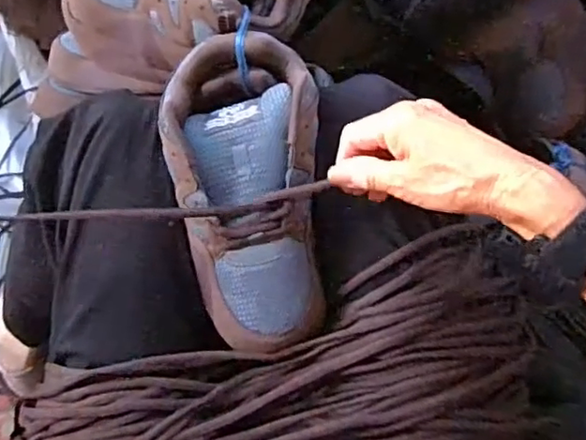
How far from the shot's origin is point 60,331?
437 mm

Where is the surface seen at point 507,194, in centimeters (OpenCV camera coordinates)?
(11.1, -1.4, 33.0)

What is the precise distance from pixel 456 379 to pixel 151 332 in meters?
0.21

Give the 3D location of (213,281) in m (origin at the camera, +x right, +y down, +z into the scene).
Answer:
(-0.057, 0.043, 0.423)

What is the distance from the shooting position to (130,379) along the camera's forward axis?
15.74 inches

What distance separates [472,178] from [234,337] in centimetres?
19.1

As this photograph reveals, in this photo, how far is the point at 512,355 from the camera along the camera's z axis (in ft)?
1.31

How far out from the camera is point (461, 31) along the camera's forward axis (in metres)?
0.59

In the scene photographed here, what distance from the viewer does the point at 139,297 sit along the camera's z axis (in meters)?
0.42

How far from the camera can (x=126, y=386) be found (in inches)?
15.61

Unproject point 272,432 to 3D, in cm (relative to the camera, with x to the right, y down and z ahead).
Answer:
(-1.5, 14.0, 40.8)

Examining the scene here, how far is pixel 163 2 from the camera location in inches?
18.57

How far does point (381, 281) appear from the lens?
1.398 feet

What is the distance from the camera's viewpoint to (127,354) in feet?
1.36

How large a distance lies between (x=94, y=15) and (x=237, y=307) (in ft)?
0.92
